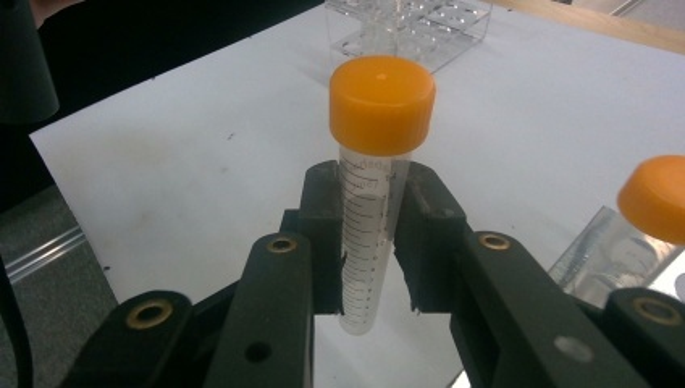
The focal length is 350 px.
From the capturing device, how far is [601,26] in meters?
0.416

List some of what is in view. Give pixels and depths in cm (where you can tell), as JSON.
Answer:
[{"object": "clear rack", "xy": [412, 20]}, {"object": "orange cap", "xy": [382, 112], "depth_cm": 5.7}]

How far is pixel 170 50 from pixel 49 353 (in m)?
0.818

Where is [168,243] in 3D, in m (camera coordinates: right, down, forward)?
(-0.118, 0.034, 0.239)

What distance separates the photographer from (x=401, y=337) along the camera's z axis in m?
0.188

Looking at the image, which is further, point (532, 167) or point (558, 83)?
point (558, 83)

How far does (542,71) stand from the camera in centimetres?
33.3

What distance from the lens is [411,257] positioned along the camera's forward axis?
3.24 inches

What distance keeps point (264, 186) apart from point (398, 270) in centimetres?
11.9

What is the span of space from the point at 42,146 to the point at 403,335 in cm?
35.3

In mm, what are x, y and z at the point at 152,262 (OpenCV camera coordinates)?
(-125, 45, 230)

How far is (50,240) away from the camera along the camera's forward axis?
1.089m

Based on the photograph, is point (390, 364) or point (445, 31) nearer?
point (390, 364)

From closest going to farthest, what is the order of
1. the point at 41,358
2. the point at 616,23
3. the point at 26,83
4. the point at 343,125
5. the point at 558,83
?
the point at 343,125
the point at 26,83
the point at 558,83
the point at 616,23
the point at 41,358

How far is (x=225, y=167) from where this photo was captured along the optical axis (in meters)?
0.283

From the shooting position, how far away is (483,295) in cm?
6.3

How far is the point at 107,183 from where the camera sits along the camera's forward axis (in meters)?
0.281

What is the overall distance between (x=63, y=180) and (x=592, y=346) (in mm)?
359
